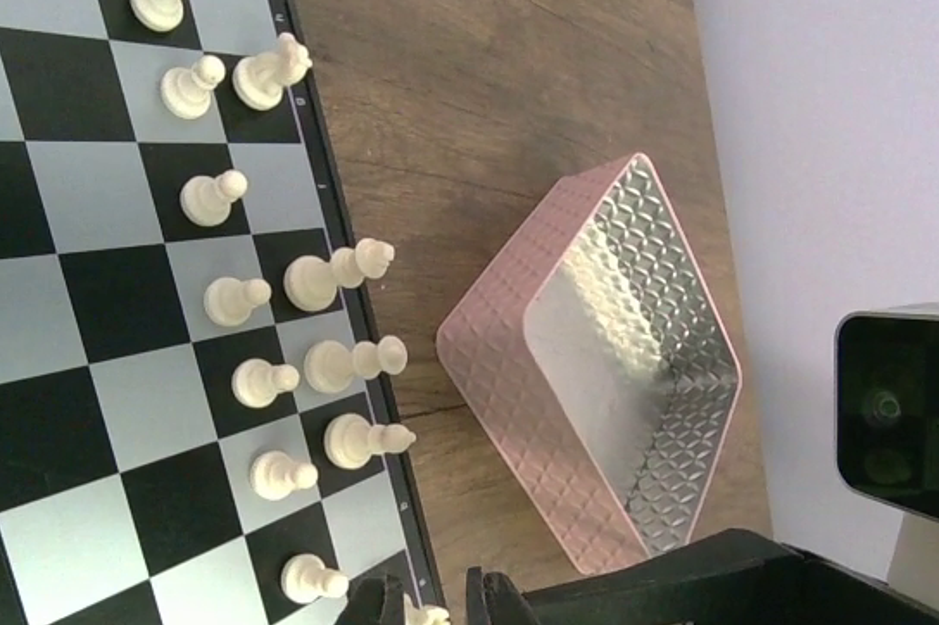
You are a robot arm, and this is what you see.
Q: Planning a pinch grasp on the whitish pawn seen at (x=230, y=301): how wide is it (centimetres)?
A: It's about 1.9 centimetres across.
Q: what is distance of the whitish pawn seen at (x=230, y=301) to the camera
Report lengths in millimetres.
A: Looks like 214 millimetres.
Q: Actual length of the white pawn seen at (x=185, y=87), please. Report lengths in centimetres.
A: Maybe 2.1 centimetres.
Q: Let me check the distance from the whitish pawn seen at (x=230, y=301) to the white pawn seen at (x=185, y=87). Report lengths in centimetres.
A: Roughly 6.9 centimetres.
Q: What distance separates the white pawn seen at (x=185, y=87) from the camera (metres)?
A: I'd estimate 0.212 metres.
